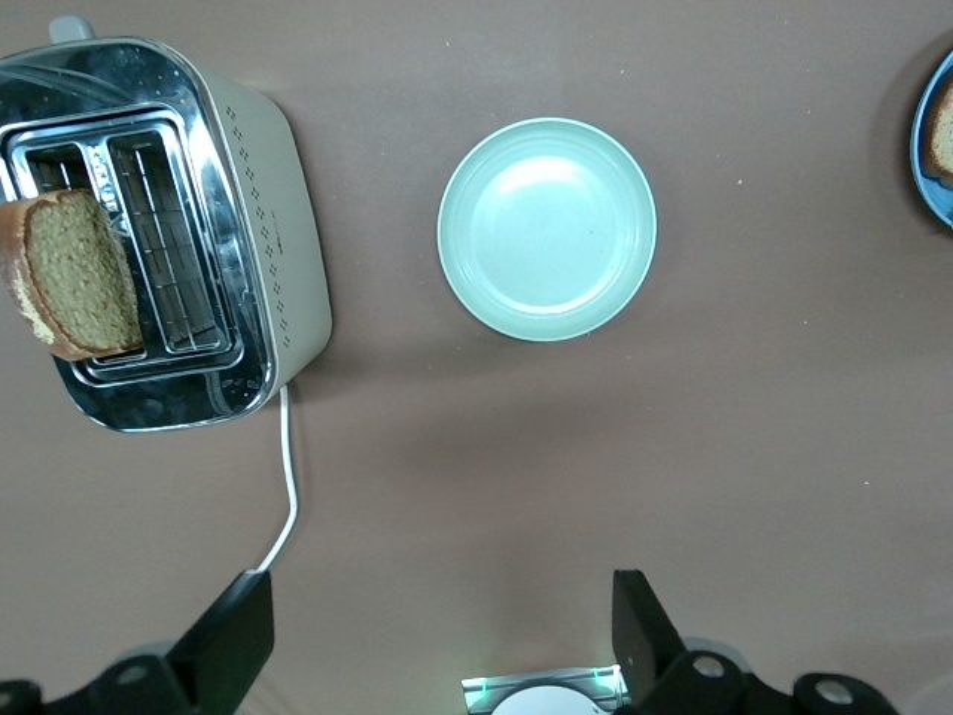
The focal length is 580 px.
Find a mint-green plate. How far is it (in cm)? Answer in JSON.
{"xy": [547, 209], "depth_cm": 53.4}
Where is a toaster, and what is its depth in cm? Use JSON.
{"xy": [183, 152], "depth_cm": 35.5}
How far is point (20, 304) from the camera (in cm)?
33.1
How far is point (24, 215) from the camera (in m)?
0.328
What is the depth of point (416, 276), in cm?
55.7
